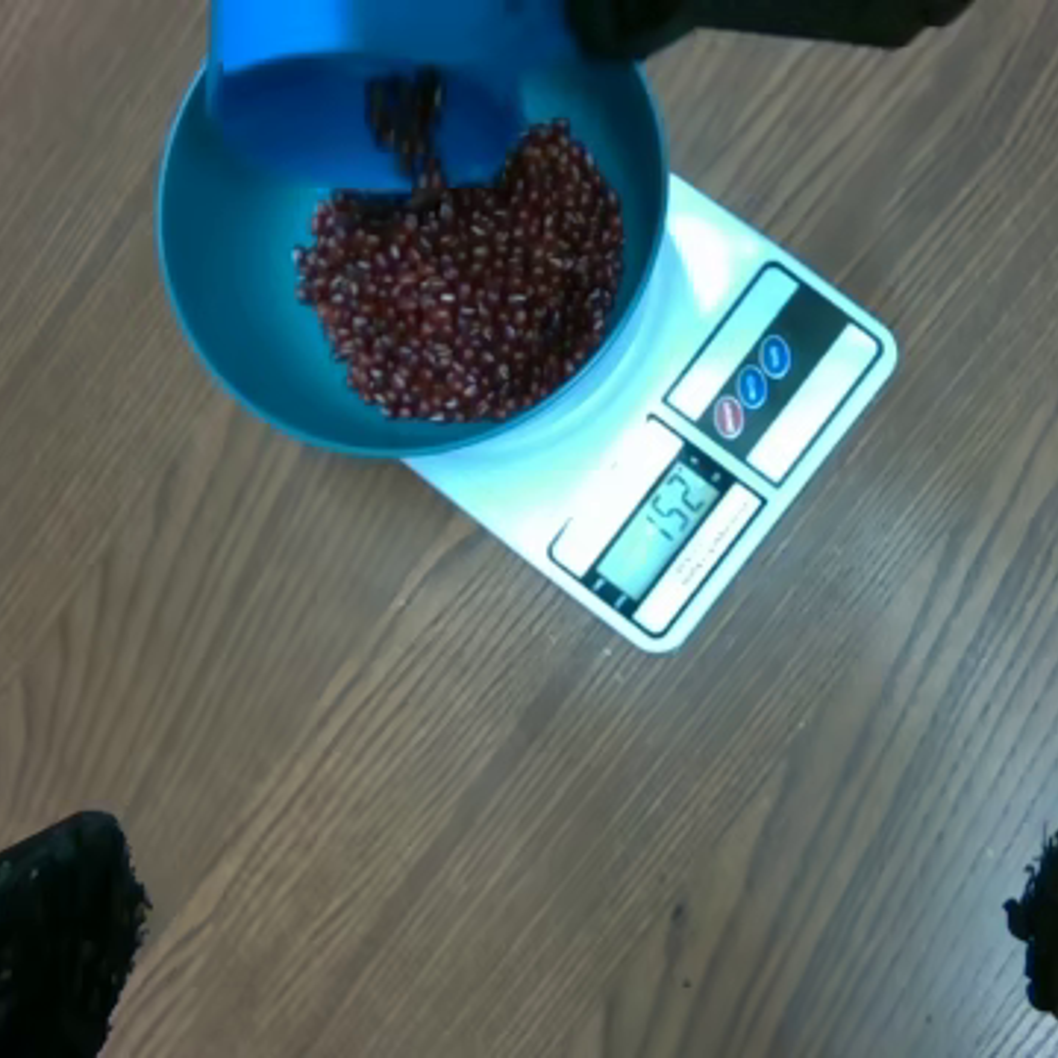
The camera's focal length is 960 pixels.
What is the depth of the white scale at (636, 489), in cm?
36.5
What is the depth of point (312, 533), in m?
0.40
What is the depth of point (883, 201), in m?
0.38
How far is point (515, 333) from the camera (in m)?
0.34
